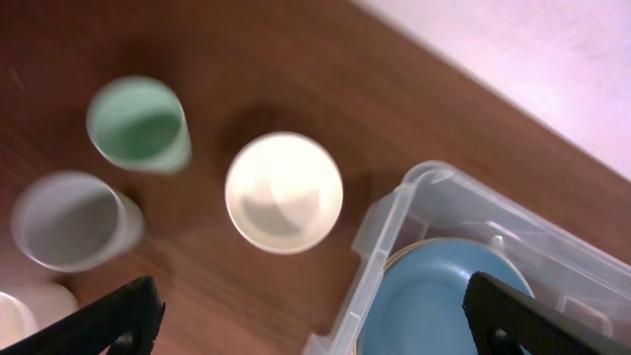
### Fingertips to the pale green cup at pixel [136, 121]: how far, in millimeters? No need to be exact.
about 313 millimeters

